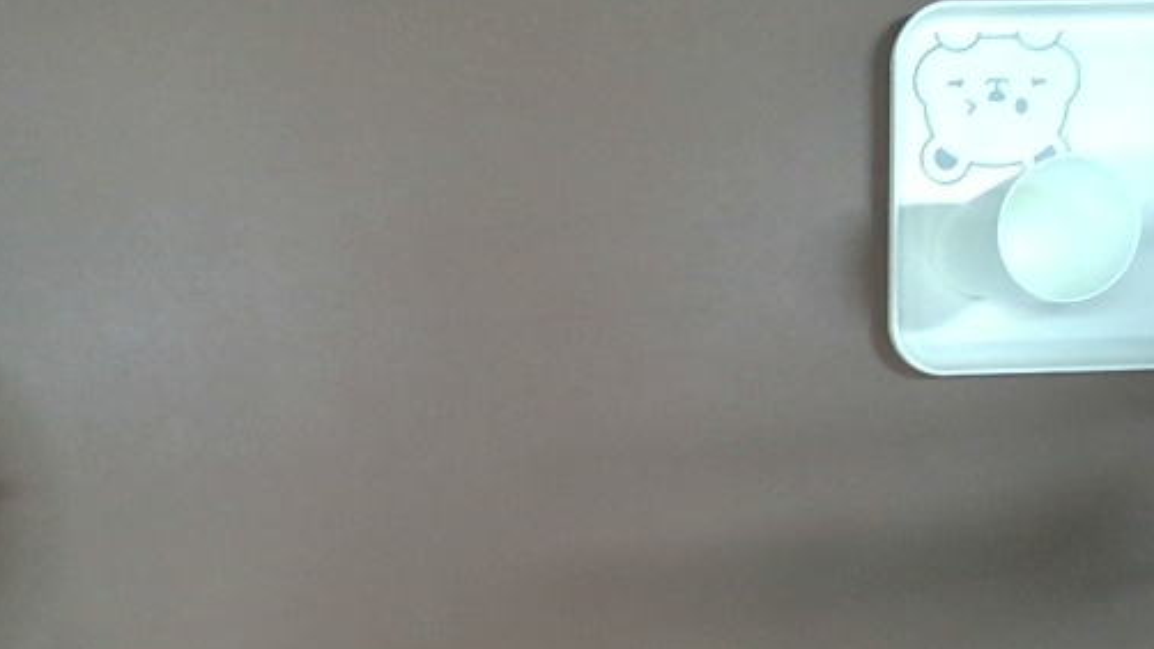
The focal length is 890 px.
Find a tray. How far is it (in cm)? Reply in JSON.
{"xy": [1008, 86], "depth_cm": 53.8}
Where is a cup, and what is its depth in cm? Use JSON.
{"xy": [1049, 235], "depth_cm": 48.8}
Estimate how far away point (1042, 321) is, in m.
0.551
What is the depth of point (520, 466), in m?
0.550
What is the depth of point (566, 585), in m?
0.557
